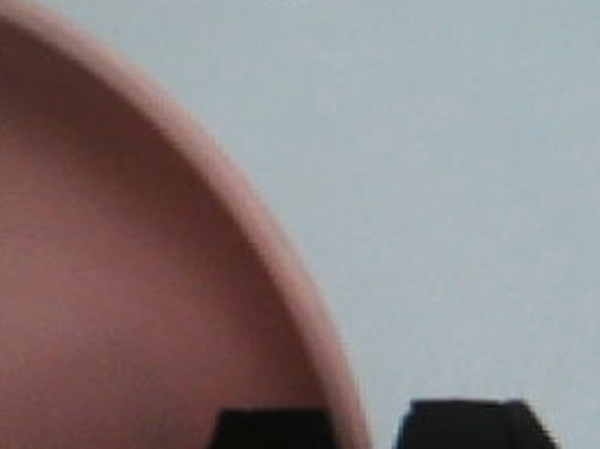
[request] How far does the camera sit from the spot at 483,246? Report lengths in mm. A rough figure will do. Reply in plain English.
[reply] The camera is 476 millimetres from the spot at 483,246.
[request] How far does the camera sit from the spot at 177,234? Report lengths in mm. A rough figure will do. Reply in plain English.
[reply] The camera is 150 millimetres from the spot at 177,234.
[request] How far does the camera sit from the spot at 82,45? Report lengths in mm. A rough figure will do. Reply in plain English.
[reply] The camera is 126 millimetres from the spot at 82,45.
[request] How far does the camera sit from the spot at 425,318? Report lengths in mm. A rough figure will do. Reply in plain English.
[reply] The camera is 449 millimetres from the spot at 425,318.
